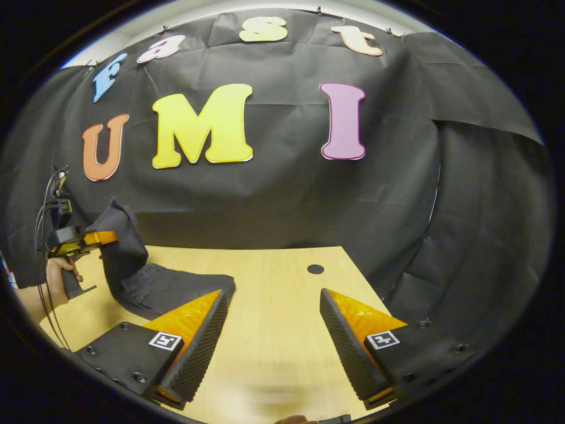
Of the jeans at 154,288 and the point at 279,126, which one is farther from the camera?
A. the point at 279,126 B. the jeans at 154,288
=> A. the point at 279,126
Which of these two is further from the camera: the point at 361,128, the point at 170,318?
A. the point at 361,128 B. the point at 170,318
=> A. the point at 361,128
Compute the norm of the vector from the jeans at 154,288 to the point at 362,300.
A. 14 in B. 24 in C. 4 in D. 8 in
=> B. 24 in
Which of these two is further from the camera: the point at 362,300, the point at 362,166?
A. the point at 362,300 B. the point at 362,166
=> B. the point at 362,166
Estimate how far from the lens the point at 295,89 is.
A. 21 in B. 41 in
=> A. 21 in
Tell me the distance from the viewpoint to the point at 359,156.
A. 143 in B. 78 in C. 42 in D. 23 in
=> D. 23 in
